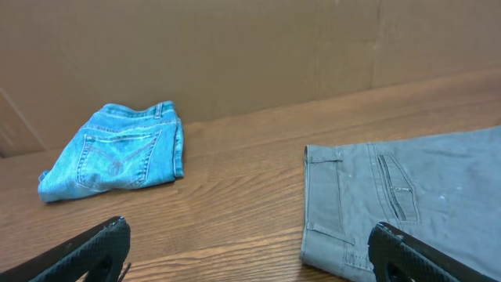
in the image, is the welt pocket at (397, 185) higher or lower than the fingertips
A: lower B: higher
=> B
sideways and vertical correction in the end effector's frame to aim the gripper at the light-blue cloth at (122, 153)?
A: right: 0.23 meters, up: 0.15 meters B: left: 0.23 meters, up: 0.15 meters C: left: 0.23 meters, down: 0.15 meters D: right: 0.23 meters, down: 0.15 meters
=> C
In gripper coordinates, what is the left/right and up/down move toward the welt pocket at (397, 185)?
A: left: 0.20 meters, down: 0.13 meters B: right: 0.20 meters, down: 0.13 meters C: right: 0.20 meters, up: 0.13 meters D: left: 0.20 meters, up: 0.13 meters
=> B
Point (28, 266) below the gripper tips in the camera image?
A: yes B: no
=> A
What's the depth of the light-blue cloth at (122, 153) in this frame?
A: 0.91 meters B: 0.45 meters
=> B
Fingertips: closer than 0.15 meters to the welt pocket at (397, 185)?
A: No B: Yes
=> A
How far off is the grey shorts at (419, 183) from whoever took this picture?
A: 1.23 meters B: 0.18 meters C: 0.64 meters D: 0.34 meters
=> D
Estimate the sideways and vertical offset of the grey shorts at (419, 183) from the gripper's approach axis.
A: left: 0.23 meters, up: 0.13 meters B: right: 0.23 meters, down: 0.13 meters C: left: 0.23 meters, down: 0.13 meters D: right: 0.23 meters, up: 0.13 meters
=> B
